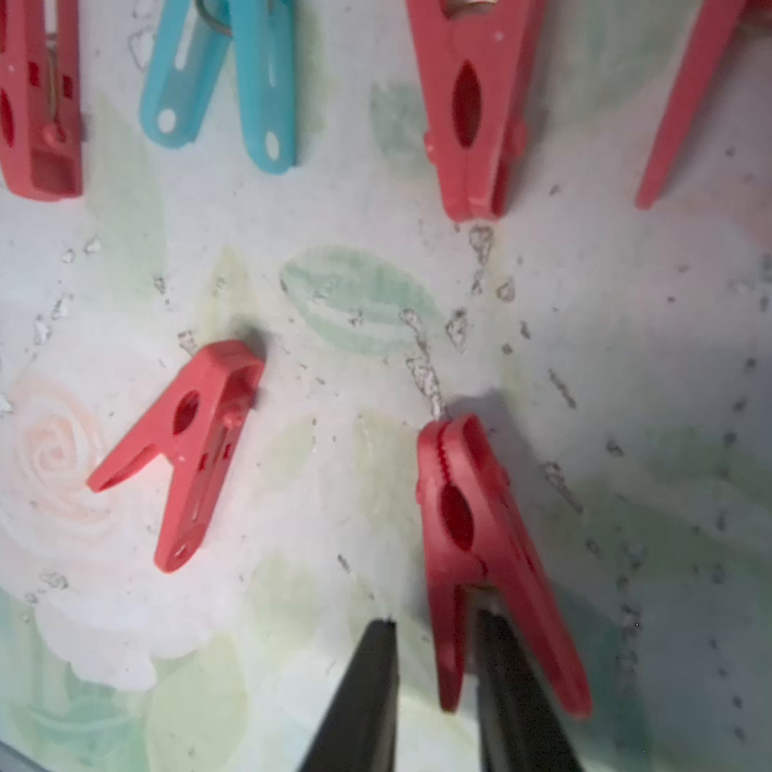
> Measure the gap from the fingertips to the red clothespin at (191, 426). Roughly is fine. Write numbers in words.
Six centimetres
